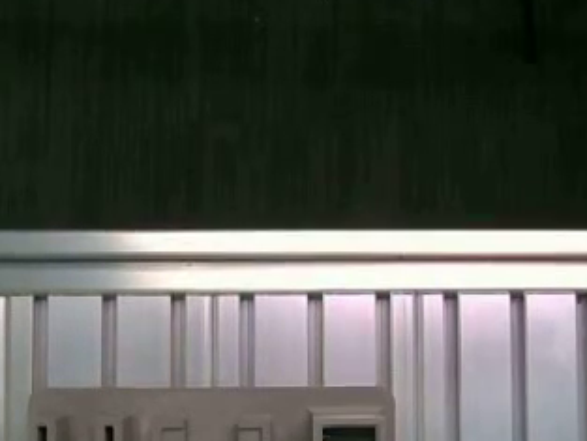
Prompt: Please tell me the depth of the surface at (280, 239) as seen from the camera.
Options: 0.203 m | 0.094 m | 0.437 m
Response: 0.437 m

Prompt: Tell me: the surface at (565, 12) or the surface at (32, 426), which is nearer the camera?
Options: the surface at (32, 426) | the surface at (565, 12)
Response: the surface at (32, 426)

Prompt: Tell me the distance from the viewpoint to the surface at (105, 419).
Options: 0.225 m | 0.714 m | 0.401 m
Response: 0.401 m

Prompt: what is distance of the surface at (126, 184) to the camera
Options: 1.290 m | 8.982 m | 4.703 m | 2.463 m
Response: 1.290 m

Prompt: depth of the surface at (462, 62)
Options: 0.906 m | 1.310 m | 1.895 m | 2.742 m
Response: 1.310 m

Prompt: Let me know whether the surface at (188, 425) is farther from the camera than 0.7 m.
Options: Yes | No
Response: No

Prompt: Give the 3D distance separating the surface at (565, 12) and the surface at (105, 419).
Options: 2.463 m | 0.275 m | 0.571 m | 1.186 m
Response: 1.186 m

